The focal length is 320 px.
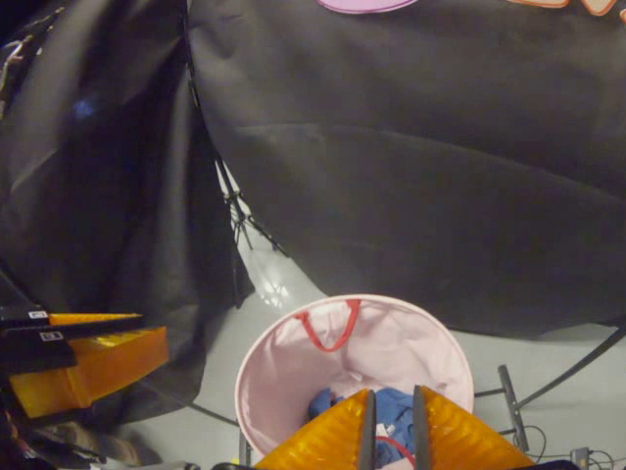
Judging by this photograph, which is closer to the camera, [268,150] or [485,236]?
[485,236]

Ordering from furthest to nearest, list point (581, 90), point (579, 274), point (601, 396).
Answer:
point (601, 396) > point (579, 274) > point (581, 90)

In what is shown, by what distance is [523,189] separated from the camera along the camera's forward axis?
0.460 metres

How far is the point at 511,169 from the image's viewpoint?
0.450m

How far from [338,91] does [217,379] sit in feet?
3.004

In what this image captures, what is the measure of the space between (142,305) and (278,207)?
1.509ft

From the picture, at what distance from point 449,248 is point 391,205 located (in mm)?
168

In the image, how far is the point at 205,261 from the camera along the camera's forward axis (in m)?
0.811

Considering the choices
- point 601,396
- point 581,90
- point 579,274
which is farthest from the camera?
point 601,396

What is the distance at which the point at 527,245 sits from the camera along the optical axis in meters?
0.523

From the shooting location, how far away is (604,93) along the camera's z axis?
0.885 ft

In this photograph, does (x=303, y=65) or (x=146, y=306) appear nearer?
(x=303, y=65)

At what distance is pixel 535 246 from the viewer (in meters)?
0.514

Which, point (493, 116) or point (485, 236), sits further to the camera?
point (485, 236)

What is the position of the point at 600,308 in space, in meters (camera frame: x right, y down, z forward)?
(0.691, 0.192, 0.506)

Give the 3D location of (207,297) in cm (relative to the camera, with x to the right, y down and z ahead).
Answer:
(-30.6, 18.8, 83.8)

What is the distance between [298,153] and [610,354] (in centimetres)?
132.1

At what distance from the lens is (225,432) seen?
76.1 cm

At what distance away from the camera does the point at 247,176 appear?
0.803 m

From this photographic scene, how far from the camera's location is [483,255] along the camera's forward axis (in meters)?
0.599

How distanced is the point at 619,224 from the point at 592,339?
0.713 m

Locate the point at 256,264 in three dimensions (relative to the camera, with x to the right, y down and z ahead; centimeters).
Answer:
(-18.9, 10.5, 101.6)

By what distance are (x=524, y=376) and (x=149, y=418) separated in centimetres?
131.5
